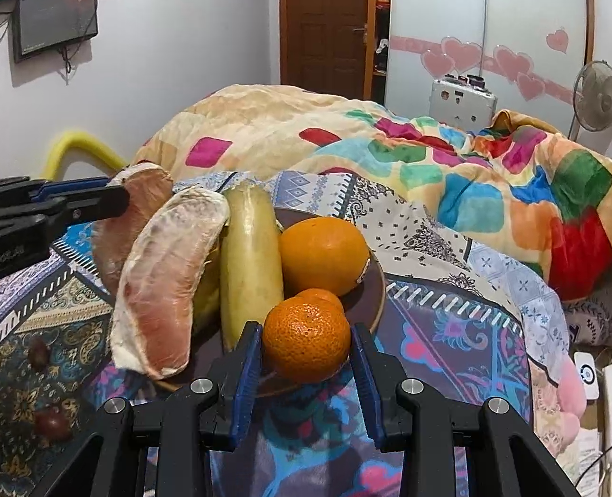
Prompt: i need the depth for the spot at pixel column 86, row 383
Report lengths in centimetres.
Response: 14.0 cm

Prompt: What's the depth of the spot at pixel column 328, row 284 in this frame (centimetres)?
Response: 17.6 cm

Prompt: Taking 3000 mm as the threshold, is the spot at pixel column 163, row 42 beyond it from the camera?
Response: no

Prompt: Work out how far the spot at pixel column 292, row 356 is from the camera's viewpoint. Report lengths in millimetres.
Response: 104 mm

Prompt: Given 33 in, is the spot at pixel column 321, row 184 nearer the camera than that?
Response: yes

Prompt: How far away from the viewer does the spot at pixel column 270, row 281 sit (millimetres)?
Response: 157 mm

